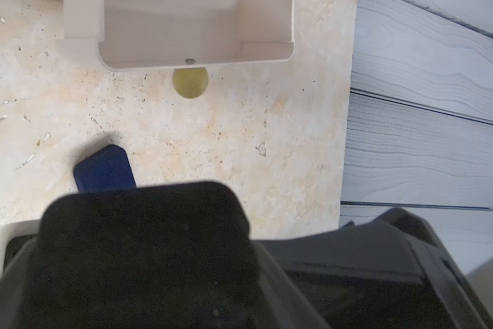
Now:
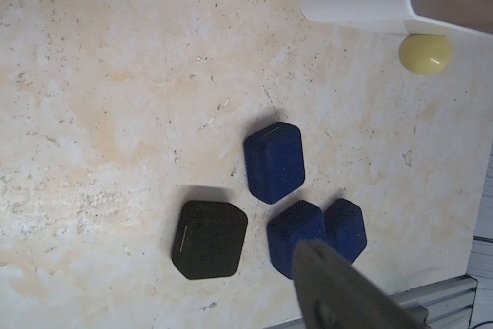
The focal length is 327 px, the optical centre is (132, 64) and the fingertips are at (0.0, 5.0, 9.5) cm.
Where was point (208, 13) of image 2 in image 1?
[11, 57]
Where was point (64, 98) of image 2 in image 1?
out of view
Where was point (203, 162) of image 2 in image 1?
[27, 198]
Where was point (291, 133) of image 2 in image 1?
[115, 155]
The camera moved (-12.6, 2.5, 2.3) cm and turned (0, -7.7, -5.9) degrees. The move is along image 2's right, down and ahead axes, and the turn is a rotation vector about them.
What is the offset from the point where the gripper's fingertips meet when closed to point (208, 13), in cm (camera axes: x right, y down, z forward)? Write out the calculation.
Same point in image 1: (11, 57)
Lens distortion: small
Without the rotation = (11, 57) rotated by (0, 7.7, 5.9) degrees = (60, 48)
Disparity in x = 60 - 208 = -148 px
Pixels from centre = 60 - 132 = -72 px
Depth = (focal length * move right - pixels from centre * move ahead) / disparity = (327 * (-12.6) - (-72) * 2.3) / (-148) = (-4120.2 - (-165.6)) / (-148) = -3954.6 / (-148) = 26.7 cm
Right of the camera ~ 6.2 cm
Down from the camera ~ -3.9 cm
Offset = (right, down, depth) - fingertips = (6.2, -3.9, 26.7) - (0.0, 5.0, 9.5) = (6.2, -8.9, 17.2) cm
Between the fingers? no
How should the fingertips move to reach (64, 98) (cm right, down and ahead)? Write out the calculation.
Same point in image 1: out of view, so can't triangulate
Depth by eye ~ 21.8 cm
Right of the camera ~ -4.6 cm
Down from the camera ~ 2.1 cm
Offset = (right, down, depth) - fingertips = (-4.6, 2.1, 21.8) - (0.0, 5.0, 9.5) = (-4.6, -2.9, 12.3) cm
Between the fingers? no
